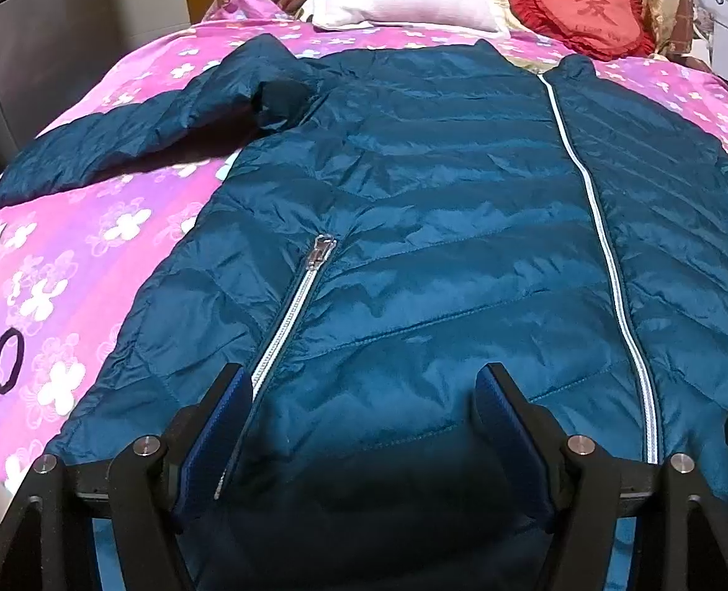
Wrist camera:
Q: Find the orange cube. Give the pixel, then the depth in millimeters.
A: I can't see the orange cube here.
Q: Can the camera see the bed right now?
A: Yes
